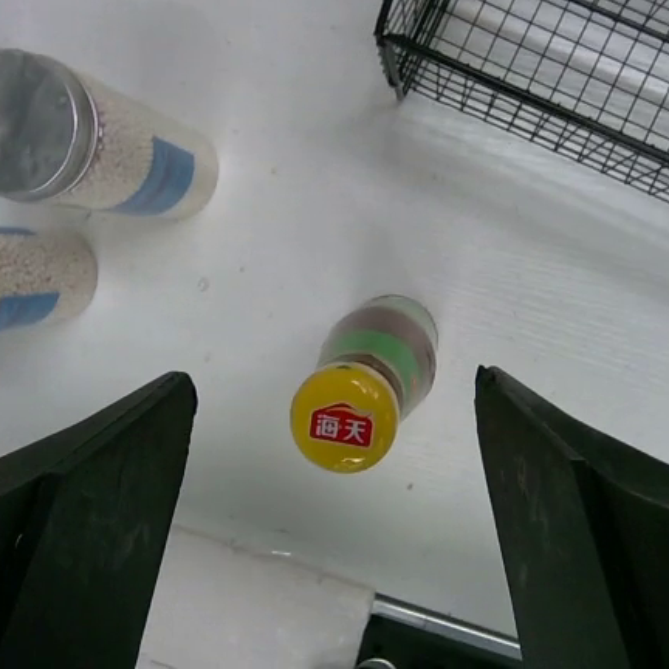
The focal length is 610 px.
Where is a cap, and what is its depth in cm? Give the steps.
Pixel: (343, 412)
Opposite edges: (345, 363), (345, 471)
Size in the image = 471 − 363 = 108 px
True size ≈ 3.2 cm
Depth = focal length × true size / size in the image = 610 × 3.2 / 108 = 18.1 cm
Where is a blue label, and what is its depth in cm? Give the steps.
Pixel: (168, 181)
Opposite edges: (141, 214), (181, 147)
Size in the image = √((181 − 141)² + (214 − 147)²) = 78 px
True size ≈ 4.0 cm
Depth = focal length × true size / size in the image = 610 × 4.0 / 78 = 31.3 cm
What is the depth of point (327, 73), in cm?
36.1
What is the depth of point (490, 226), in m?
0.357
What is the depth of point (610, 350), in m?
0.355
